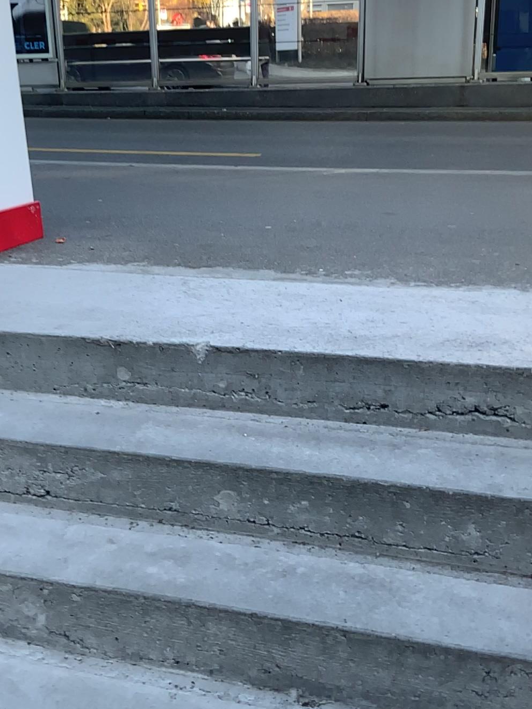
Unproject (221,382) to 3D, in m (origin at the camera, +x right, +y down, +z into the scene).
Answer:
(-0.11, 0.07, 2.08)

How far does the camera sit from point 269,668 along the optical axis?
1.60 meters

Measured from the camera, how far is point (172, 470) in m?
1.88

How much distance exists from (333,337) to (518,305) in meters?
0.55

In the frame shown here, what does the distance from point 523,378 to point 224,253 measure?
53.0 inches

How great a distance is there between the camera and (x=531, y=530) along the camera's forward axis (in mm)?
1687

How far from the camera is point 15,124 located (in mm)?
3322

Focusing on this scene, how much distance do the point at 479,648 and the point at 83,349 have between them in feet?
3.97

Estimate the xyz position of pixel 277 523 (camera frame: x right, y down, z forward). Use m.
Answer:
(0.02, 0.36, 1.81)

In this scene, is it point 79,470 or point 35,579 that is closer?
point 35,579

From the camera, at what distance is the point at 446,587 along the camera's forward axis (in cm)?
164

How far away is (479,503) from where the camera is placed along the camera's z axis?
1722 millimetres

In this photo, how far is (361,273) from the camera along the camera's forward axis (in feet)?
8.93

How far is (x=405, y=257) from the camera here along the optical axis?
2999 millimetres

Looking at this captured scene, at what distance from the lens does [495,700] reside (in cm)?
149

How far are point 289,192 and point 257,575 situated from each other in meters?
2.83

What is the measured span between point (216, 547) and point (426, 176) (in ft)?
11.0

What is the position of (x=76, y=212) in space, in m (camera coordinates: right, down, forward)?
(-0.83, -0.62, 3.75)

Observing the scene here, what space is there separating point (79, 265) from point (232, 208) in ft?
3.91
